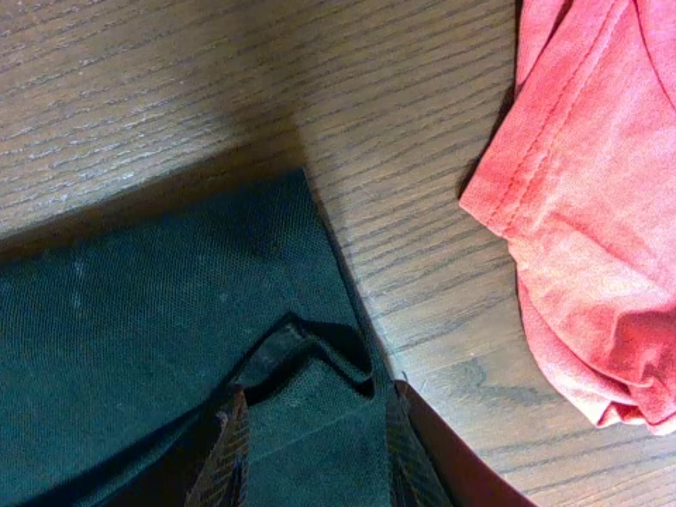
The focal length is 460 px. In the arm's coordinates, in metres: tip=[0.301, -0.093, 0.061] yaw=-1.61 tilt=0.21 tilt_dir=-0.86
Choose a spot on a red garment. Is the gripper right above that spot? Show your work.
Red garment: pixel (617, 189)
Spot straight below the gripper: (284, 294)
Error right in the picture ≈ 0.122 m
Error up in the picture ≈ 0.037 m
Picture right, in the arm's axes = (cos(yaw), sin(yaw)) = (cos(-1.61), sin(-1.61)) = (-0.039, -0.999)
Picture up, in the arm's axes = (-sin(yaw), cos(yaw)) = (0.999, -0.039)
Move = error right × picture right + error up × picture up = 0.122 × (-0.039, -0.999) + 0.037 × (0.999, -0.039) = (0.032, -0.123) m
Goal = tip + move = (0.301, -0.093) + (0.032, -0.123) = (0.333, -0.216) m
Length of the move = √(0.032² + (-0.123)²) = 0.127 m
Lined up (within 0.02 m)? 0.127 ≥ 0.02, so no
